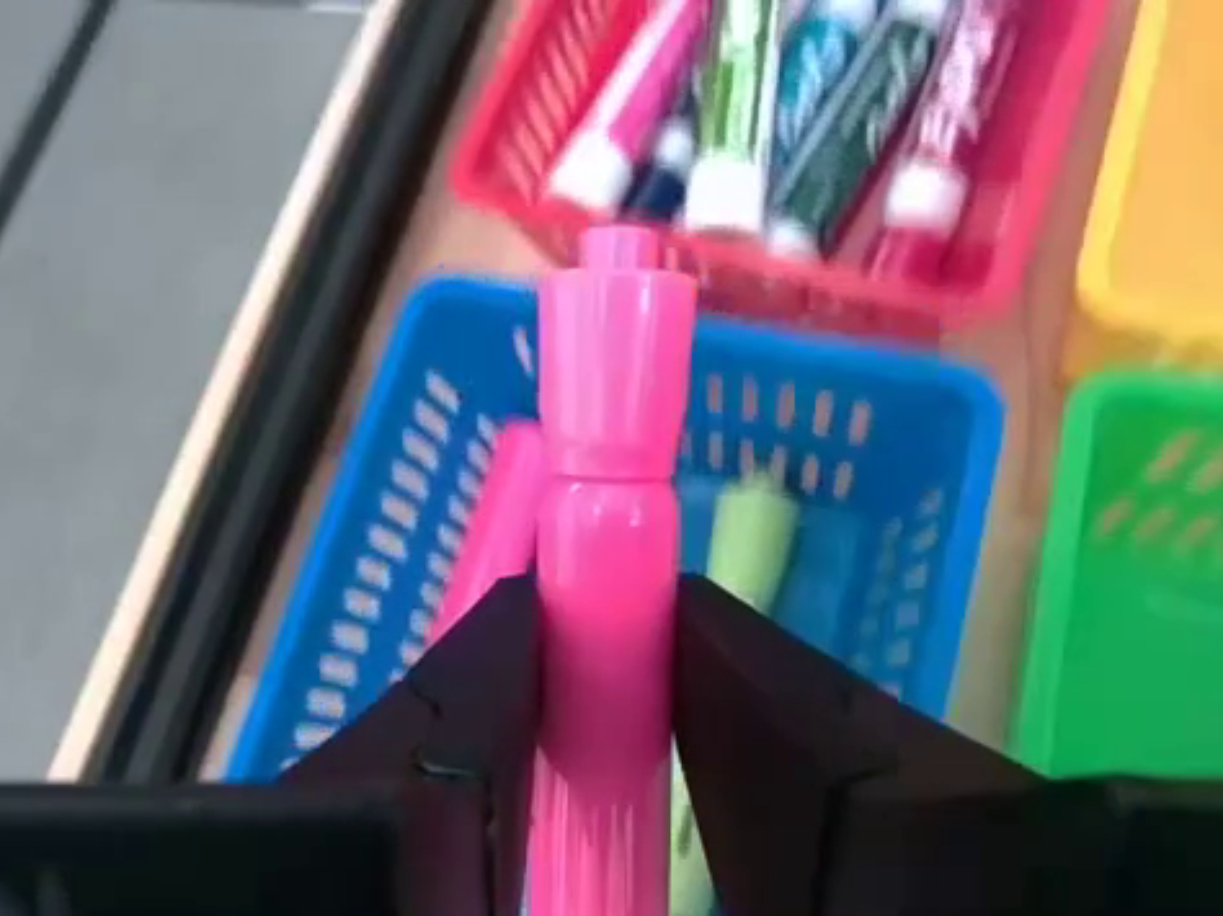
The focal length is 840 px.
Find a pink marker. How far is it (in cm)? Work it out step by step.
Location: (615, 305)
Endpoints: (537, 577), (674, 579)
Size in pixels = sqrt((674 - 537)^2 + (579 - 577)^2) = 137 px
Real size: about 1.5 cm
Depth = focal length * real size / size in pixels = 840 * 1.5 / 137 = 9.2 cm
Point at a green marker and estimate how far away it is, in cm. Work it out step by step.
Location: (839, 153)
Endpoints: (828, 108), (887, 140)
Size in pixels = sqrt((887 - 828)^2 + (140 - 108)^2) = 67 px
Real size: about 1.6 cm
Depth = focal length * real size / size in pixels = 840 * 1.6 / 67 = 20.1 cm
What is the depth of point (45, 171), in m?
1.615
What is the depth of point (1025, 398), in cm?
19.0
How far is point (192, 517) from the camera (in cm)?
22.0
